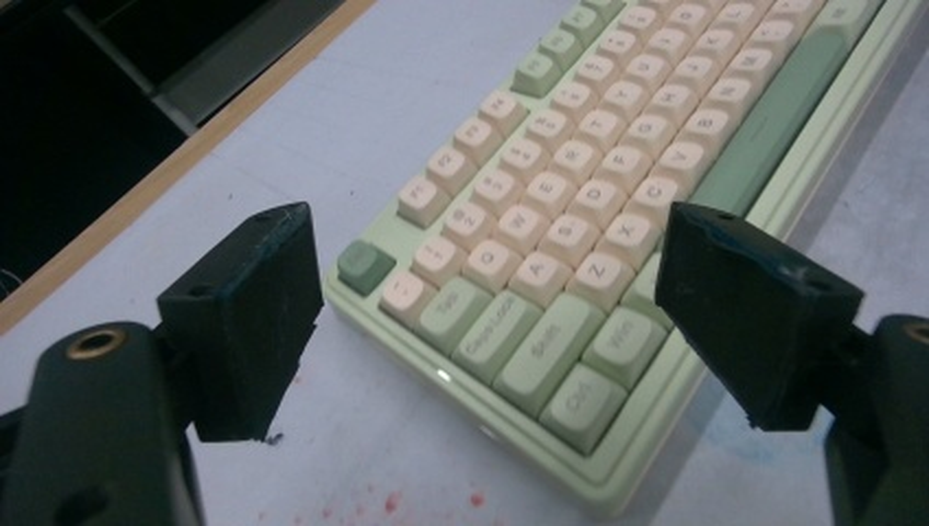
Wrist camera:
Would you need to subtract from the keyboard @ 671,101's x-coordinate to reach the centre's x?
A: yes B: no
A
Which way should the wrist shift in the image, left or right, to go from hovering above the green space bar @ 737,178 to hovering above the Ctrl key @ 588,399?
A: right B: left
B
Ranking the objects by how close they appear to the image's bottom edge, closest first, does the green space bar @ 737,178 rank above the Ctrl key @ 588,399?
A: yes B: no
B
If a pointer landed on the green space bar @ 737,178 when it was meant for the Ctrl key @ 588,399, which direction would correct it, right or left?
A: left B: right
A
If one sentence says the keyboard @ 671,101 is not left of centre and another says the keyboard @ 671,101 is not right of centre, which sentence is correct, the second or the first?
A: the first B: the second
A
